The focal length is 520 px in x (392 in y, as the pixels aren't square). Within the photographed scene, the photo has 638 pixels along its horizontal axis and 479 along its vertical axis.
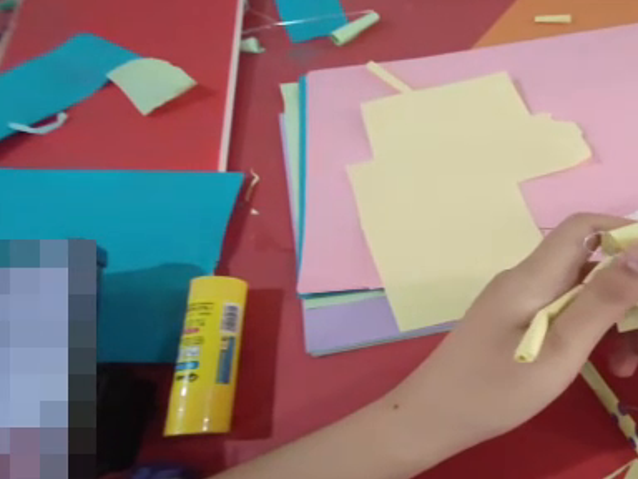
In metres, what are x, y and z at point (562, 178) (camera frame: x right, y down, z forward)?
(0.128, -0.048, 0.269)

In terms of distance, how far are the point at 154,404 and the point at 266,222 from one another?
5.34 inches

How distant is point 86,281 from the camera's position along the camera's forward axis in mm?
310

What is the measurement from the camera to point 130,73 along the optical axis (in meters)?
0.42

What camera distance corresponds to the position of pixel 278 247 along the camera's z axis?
32.1cm

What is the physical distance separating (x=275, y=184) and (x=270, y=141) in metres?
0.04

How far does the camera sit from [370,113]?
34.4cm

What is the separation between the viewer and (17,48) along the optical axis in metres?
0.47

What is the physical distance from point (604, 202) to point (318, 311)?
0.552 feet

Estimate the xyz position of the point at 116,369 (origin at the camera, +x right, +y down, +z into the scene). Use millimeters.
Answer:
(-94, 88, 311)

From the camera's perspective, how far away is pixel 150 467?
0.27m

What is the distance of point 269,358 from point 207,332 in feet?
0.11

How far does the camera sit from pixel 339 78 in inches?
14.71

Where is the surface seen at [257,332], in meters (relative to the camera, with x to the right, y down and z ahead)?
(-0.029, 0.064, 0.296)

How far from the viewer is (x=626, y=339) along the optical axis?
0.18 meters

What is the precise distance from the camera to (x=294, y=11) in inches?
17.17
